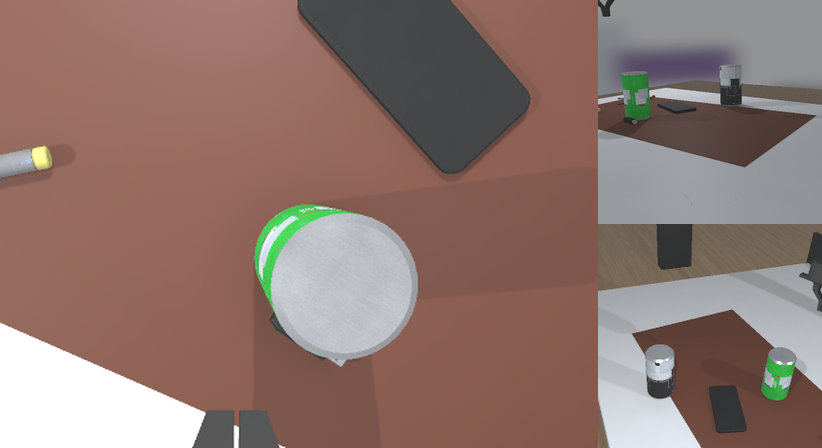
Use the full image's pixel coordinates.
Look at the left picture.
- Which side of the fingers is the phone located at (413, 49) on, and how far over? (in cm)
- Measured left/right from the fingertips, the phone located at (413, 49) sits 10.3cm right.
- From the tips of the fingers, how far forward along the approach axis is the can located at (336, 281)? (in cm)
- Looking down the gripper's axis, the fingertips are behind the can located at (336, 281) by 14.1cm.
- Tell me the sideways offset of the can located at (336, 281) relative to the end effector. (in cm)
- The side-to-side move that centers the gripper on the can located at (336, 281) is 4.3cm right.
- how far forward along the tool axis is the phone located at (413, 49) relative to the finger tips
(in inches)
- Along the tool axis, the phone located at (413, 49) sits beyond the tool tip by 10.3in.
